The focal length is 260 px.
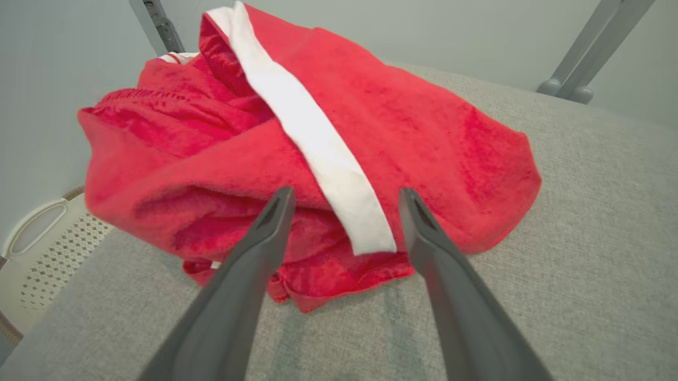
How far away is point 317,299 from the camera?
0.440 ft

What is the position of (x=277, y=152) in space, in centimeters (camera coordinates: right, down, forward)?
(-2.5, -1.2, 10.7)

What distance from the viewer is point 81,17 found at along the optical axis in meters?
0.416

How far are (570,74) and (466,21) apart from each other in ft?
0.787

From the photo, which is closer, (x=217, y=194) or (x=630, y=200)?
(x=217, y=194)

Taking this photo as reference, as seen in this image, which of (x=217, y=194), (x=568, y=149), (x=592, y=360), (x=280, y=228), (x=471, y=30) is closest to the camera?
(x=280, y=228)

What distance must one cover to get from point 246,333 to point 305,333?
87mm

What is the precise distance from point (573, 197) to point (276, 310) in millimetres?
221

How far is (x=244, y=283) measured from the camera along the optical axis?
0.221ft

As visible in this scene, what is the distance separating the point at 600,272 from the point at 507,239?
58 millimetres

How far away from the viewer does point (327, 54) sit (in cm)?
13.4

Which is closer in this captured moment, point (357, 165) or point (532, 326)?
point (357, 165)

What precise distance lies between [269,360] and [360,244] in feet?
0.266

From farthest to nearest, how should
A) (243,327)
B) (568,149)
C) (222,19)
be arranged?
(568,149) → (222,19) → (243,327)

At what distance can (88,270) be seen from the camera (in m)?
0.171

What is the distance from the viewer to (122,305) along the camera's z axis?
154 mm

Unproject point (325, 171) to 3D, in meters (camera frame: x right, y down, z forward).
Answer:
(-0.006, -0.004, 0.109)

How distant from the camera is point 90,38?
0.436 m

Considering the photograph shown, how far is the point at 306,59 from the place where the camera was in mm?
132

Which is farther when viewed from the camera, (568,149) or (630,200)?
(568,149)

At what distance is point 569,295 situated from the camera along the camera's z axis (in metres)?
0.145

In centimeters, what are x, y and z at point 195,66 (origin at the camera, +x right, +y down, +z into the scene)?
(-10.4, -8.3, 18.5)

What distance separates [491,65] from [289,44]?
57.5cm
